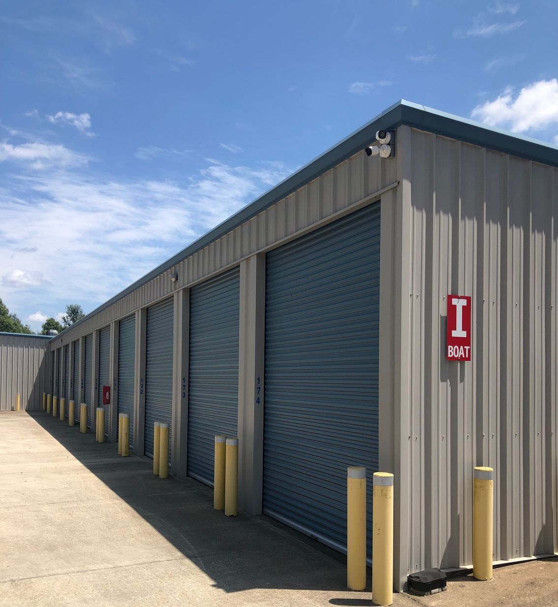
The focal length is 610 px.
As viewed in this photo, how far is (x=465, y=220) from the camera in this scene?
612 centimetres

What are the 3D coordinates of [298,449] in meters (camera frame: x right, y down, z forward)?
(0.25, 1.85, 7.76)

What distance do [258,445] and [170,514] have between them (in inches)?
59.5

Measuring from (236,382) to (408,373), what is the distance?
448 centimetres

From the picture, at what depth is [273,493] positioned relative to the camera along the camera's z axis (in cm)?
831

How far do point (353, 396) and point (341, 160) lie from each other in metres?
2.58

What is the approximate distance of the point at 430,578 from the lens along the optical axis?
527 centimetres

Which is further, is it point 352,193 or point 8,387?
point 8,387

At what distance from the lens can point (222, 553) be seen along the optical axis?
6.47 m

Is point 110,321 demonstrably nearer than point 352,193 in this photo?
No

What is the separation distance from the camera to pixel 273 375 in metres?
8.59

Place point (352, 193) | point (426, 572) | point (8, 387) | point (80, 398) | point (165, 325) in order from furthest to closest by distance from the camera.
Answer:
point (8, 387), point (80, 398), point (165, 325), point (352, 193), point (426, 572)

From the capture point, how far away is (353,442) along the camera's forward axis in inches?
258

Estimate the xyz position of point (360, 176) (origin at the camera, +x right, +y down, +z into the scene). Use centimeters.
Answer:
(86, -132, 639)

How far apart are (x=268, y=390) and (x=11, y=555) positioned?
3.76 m

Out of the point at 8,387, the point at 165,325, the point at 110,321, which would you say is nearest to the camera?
the point at 165,325

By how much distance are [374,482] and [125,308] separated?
1336 centimetres

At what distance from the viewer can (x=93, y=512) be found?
8.44 m

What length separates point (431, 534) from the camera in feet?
18.4

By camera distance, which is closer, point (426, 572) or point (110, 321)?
point (426, 572)

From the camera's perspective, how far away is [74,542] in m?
6.96

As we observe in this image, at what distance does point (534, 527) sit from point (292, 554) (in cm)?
253

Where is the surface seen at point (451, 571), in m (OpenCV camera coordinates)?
(1.57, 2.43, 5.55)
